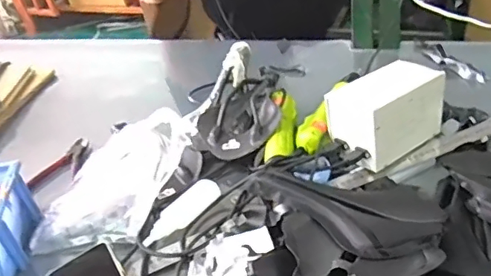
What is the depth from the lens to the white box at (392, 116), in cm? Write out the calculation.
Edge pixels: (329, 133), (445, 79)
Actual size across the line of sight ≈ 18.0 cm
Size in pixels = √((445 - 329)² + (133 - 79)²) = 128 px
Focal length ≈ 510 px
Depth = focal length × actual size / size in pixels = 510 × 18.0 / 128 = 71.7 cm
